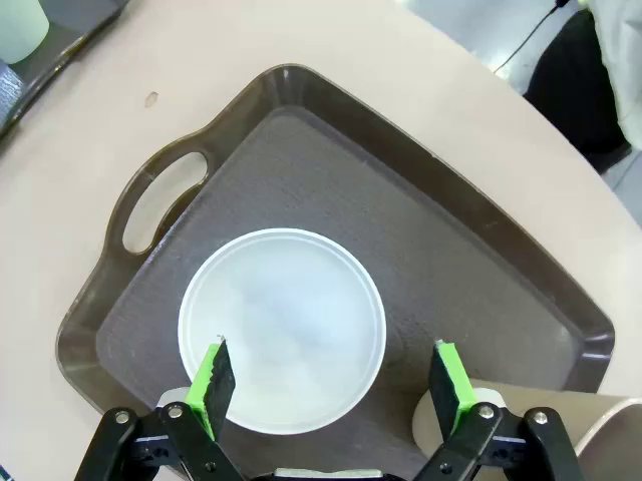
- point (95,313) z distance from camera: 8.6 inches
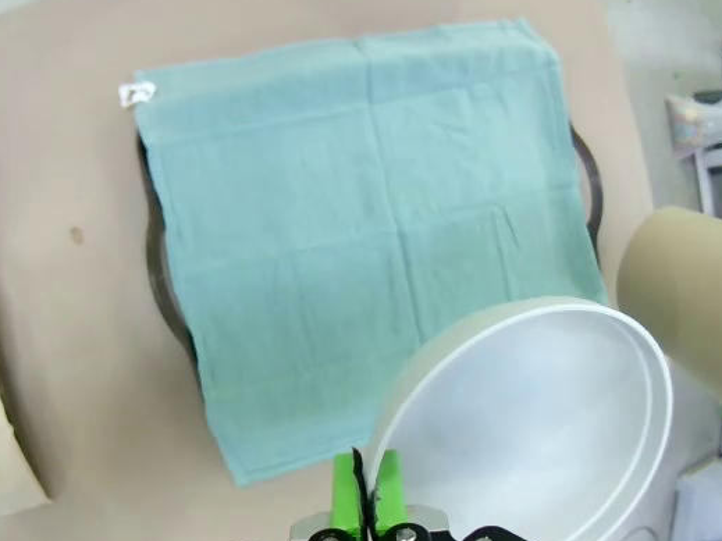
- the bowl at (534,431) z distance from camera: 6.9 inches
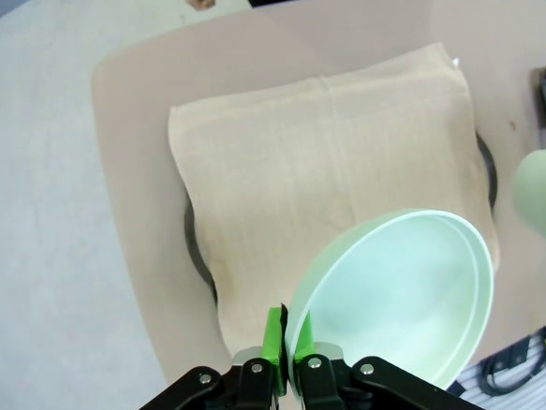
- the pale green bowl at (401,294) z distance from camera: 6.2 inches
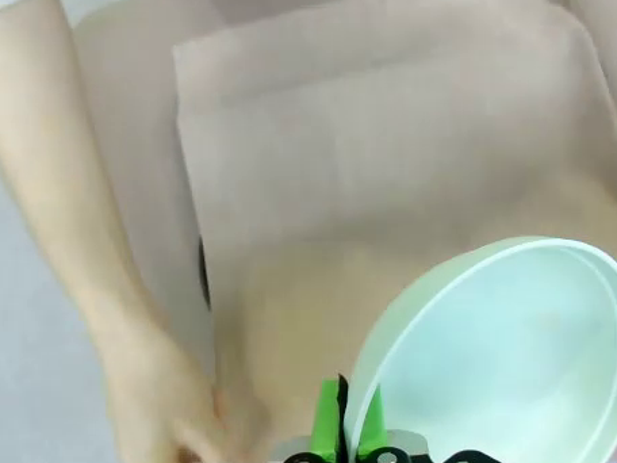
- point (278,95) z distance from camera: 16.9 inches
